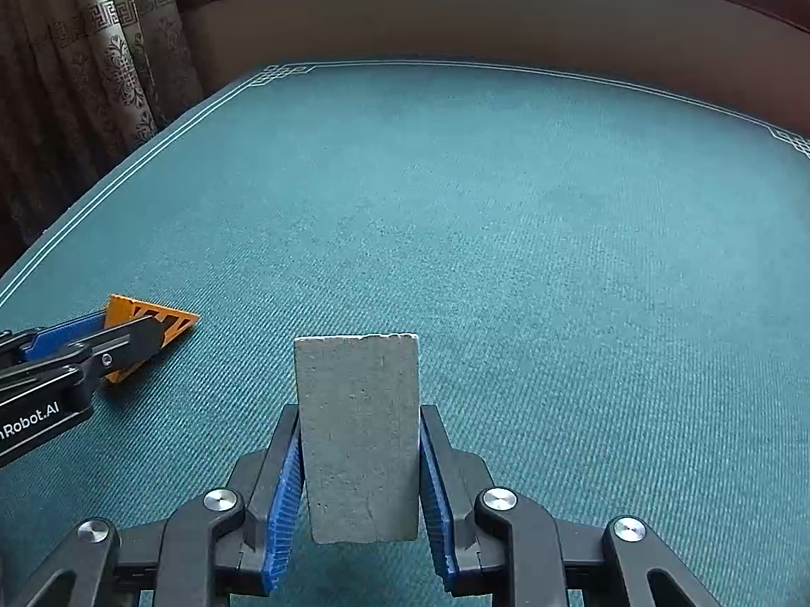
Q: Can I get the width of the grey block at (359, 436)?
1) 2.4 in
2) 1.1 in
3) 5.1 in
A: 2) 1.1 in
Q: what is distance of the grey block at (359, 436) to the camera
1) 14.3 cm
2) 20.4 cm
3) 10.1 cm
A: 3) 10.1 cm
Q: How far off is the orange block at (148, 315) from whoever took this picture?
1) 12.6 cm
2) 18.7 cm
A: 2) 18.7 cm
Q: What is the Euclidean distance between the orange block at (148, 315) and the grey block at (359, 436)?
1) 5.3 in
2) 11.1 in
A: 1) 5.3 in
